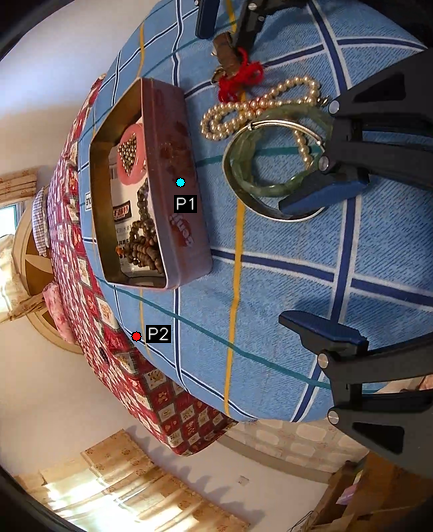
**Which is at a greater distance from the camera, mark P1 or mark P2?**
mark P2

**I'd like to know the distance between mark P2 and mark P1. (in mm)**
258

